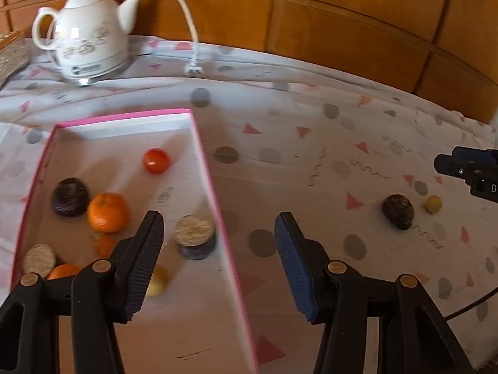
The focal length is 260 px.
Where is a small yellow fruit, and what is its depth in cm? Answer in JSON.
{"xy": [432, 203], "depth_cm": 26.3}
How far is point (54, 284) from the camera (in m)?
0.06
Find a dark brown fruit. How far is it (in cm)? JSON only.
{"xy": [398, 211], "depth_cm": 24.6}
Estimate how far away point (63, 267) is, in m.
0.16
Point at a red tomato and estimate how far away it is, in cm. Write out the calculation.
Position in the image: (156, 160)
Edge pixels: (146, 151), (165, 170)
Size in the image = √((165 − 146)² + (170 − 151)²) = 27 px
Physical size ≈ 3.0 cm
Depth = focal length × physical size ÷ size in the image = 260 × 3.0 ÷ 27 = 28.9 cm
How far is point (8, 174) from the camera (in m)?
0.26
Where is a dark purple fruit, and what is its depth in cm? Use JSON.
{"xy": [70, 196], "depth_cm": 22.0}
